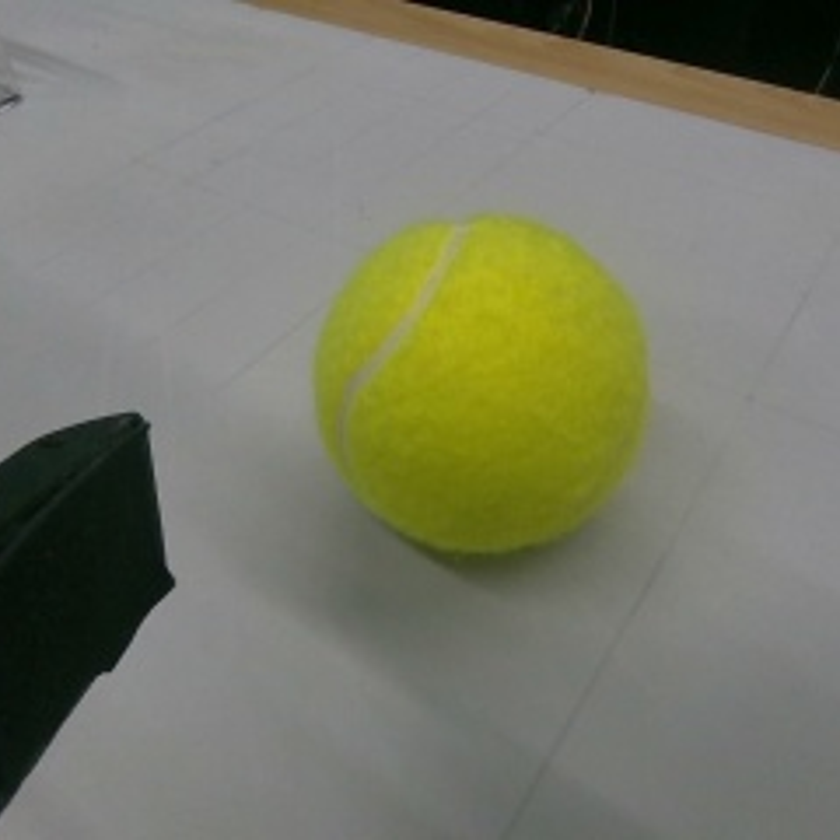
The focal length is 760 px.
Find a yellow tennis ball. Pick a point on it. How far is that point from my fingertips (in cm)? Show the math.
Where the fingertips would meet: at (527, 464), depth ≈ 11.2 cm
Yellow tennis ball: at (481, 365), depth ≈ 12.3 cm
Forward = object depth - fingertip depth = 12.3 - 11.2 = 1.1 cm
Right of the fingertips ≈ -0.7 cm
Down from the fingertips ≈ -1.5 cm
Distance = √(forward² + right² + down²) = √(1.1² + (-0.7)² + (-1.5)²) = 2.0 cm
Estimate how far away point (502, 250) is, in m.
0.131
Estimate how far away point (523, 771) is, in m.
0.134
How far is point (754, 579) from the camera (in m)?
0.160
